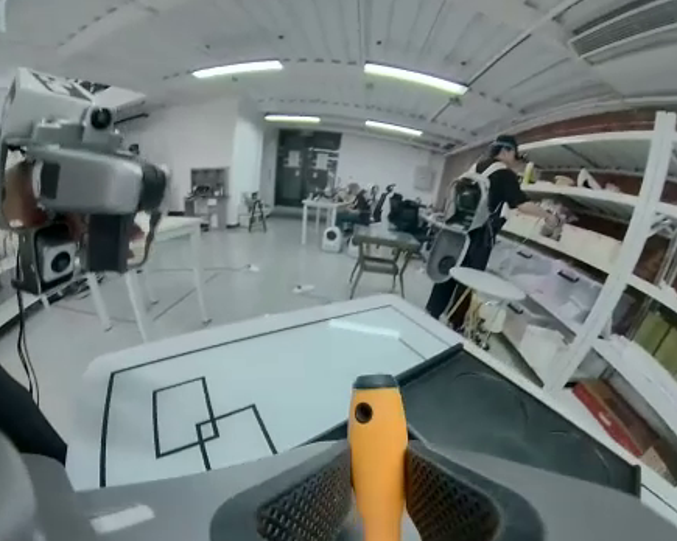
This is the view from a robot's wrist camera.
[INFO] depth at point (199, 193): 4.86 m
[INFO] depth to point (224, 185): 4.90 m
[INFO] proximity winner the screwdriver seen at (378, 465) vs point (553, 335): the screwdriver seen at (378, 465)
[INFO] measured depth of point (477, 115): 3.62 m
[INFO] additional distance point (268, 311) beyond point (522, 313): 0.53 m
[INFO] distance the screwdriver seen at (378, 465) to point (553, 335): 2.06 m
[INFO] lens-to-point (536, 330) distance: 1.31 m
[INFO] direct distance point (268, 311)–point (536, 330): 2.17 m
